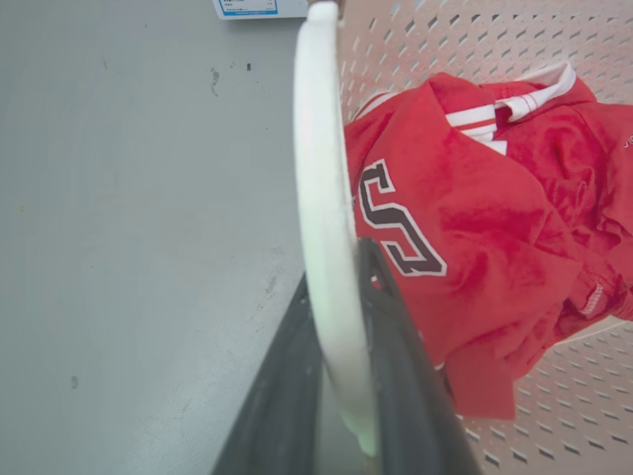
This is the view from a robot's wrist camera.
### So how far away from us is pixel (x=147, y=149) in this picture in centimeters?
46.5

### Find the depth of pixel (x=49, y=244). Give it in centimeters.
45.3

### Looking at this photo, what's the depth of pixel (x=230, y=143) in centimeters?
46.1

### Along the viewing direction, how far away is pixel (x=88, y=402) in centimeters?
42.6

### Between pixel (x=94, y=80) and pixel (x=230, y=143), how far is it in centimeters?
21.8

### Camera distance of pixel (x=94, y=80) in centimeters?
48.2

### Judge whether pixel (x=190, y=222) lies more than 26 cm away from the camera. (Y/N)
Y

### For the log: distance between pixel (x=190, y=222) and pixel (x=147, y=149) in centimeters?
11.9

